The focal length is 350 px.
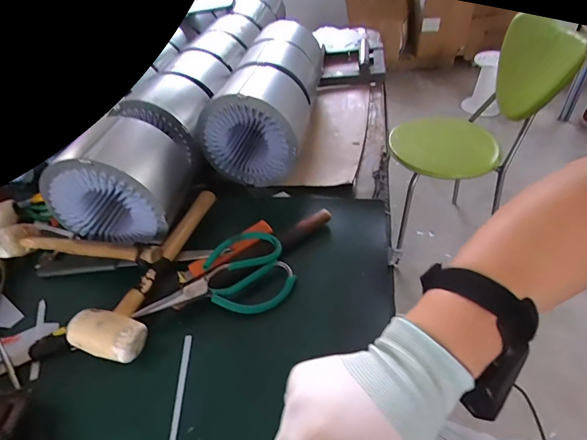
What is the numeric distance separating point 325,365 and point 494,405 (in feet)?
0.418

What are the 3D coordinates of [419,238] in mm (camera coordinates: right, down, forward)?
(563, 82, 1576)

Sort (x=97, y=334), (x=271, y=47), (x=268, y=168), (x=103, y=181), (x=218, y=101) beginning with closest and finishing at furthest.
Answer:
(x=97, y=334) < (x=103, y=181) < (x=218, y=101) < (x=268, y=168) < (x=271, y=47)

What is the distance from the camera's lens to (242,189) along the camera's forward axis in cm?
58.9

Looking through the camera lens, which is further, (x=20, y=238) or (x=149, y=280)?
(x=20, y=238)

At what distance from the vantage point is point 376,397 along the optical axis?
0.199 meters

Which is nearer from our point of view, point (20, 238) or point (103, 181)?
point (103, 181)

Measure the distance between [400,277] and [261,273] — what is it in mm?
1080

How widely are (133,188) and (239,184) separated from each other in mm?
198

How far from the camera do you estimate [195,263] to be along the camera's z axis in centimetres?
45.0

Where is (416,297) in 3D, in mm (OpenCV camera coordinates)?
(478, 303, 1373)

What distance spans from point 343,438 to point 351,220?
339mm

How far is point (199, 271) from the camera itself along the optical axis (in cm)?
43.7

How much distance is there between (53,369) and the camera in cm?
39.5

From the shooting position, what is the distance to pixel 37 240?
0.492 meters

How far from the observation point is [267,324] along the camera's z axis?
1.282 ft

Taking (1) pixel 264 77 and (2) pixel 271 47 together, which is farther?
(2) pixel 271 47

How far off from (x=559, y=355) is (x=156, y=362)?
1.144 m

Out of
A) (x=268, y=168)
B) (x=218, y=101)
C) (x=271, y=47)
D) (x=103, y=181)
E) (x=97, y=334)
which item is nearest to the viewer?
(x=97, y=334)

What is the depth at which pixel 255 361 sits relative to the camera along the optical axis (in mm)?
370

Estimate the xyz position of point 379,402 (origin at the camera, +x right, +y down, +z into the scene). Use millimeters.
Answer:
(48, 102, 197)

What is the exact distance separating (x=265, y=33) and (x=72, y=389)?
2.311ft

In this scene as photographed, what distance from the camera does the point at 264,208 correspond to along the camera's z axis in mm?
597
